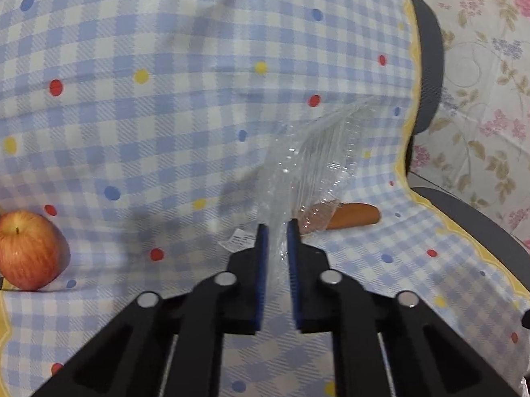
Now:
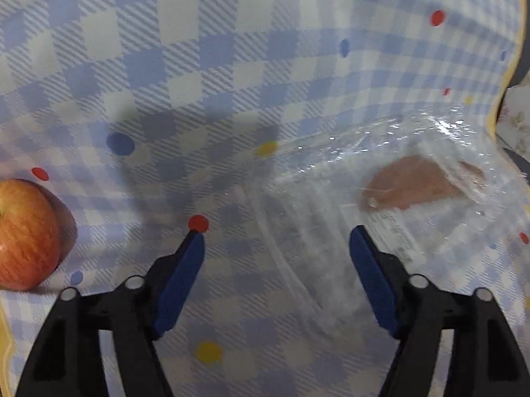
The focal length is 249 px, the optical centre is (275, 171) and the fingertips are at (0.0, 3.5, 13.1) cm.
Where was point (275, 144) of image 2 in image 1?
[204, 200]
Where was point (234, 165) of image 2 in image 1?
[178, 213]
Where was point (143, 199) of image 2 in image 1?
[122, 233]
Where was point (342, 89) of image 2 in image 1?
[245, 162]
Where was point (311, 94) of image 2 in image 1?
[223, 167]
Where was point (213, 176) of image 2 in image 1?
[165, 220]
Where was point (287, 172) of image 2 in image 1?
[215, 219]
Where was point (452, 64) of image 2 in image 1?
[341, 129]
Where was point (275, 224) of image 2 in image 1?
[207, 253]
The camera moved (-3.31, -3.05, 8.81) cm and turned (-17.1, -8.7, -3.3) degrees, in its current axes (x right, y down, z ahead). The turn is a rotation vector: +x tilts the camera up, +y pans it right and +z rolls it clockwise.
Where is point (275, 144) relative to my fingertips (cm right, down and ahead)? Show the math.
Match in image 1: (204, 200)
Lens distortion: too large to triangulate
Depth ≈ 15.8 cm
Right of the camera = (x - centre x) · depth / focal length = (275 - 275) · 15.8 / 249 = 0.0 cm
Down from the camera = (y - centre y) · depth / focal length = (144 - 171) · 15.8 / 249 = -1.7 cm
Offset = (right, down, depth) - fingertips = (0.0, -1.7, 15.8) - (0.0, 3.5, 13.1) = (0.0, -5.2, 2.7) cm
Would the fingertips close on that exact spot? no
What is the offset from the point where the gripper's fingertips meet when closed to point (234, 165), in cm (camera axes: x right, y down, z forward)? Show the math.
Match in image 1: (178, 213)
Lens distortion: too large to triangulate
Depth ≈ 15.3 cm
Right of the camera = (x - centre x) · depth / focal length = (234 - 275) · 15.3 / 249 = -2.5 cm
Down from the camera = (y - centre y) · depth / focal length = (165 - 171) · 15.3 / 249 = -0.4 cm
Offset = (right, down, depth) - fingertips = (-2.5, -0.4, 15.3) - (0.0, 3.5, 13.1) = (-2.5, -3.9, 2.2) cm
Would the fingertips close on that exact spot? no
